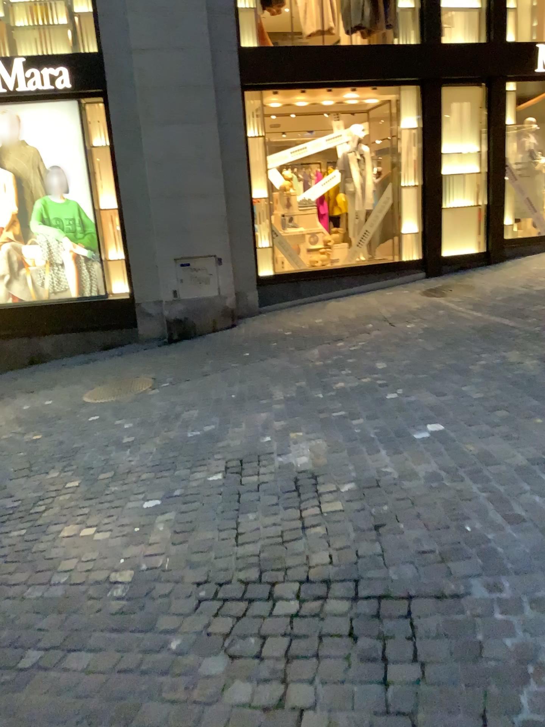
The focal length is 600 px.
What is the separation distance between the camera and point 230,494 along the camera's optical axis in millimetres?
3195

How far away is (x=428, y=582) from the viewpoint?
2174 mm

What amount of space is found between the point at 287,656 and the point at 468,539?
2.96 ft

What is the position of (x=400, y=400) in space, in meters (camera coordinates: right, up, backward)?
(0.91, -0.32, -4.24)

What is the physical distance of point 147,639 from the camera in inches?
83.2

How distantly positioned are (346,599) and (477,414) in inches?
74.4

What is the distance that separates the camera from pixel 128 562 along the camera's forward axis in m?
2.67

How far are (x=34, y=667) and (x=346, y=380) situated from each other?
10.9 ft

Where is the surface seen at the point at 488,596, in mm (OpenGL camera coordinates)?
(736, -817, -2043)

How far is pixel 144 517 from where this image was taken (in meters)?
3.10

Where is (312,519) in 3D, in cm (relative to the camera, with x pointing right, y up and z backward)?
(19, -76, -277)

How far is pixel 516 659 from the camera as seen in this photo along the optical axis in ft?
5.75

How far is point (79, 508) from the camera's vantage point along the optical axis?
3350mm

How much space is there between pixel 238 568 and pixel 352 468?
100 cm

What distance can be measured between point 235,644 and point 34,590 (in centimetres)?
105

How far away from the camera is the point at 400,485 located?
2.96m

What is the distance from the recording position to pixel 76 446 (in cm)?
453

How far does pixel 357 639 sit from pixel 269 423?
7.75ft
